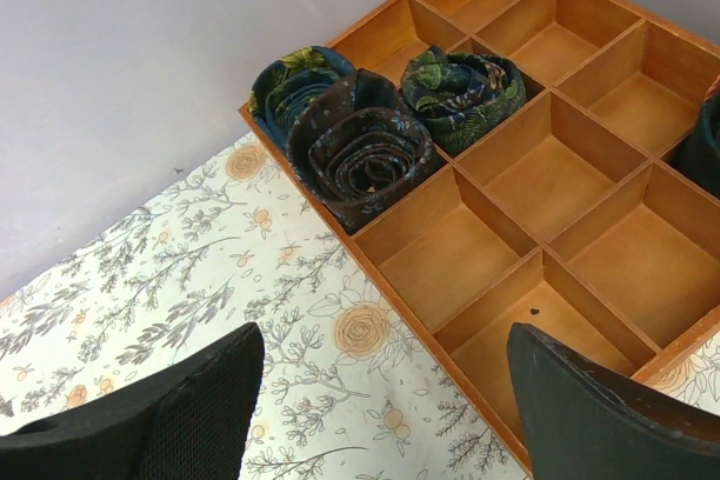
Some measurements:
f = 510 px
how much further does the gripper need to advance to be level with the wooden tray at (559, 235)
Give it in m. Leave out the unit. 0.125
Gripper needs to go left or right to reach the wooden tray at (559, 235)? right
